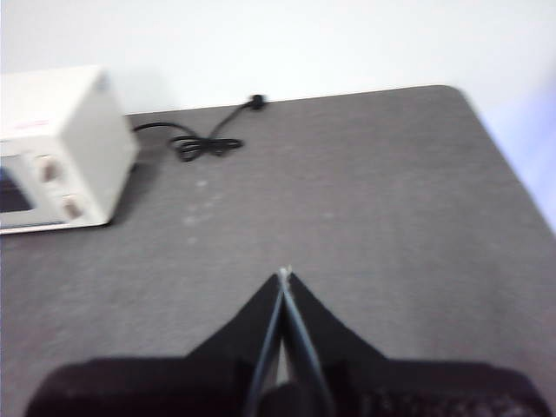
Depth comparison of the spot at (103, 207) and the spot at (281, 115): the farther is the spot at (281, 115).
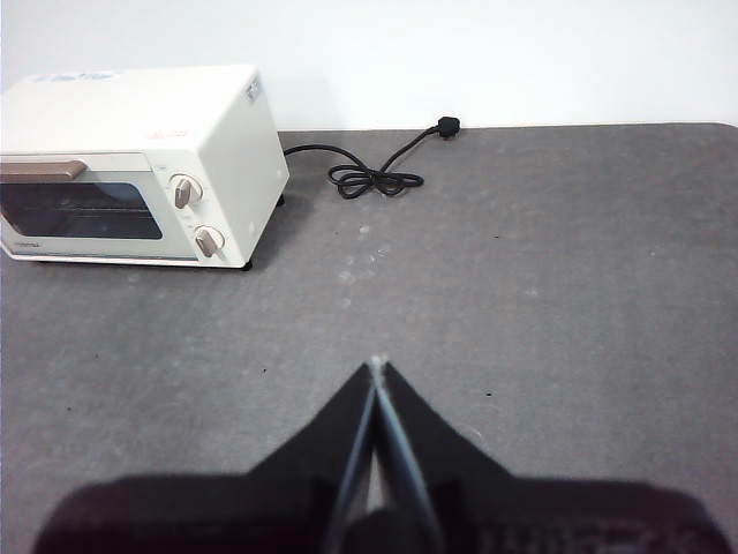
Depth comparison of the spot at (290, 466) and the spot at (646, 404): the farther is the spot at (646, 404).
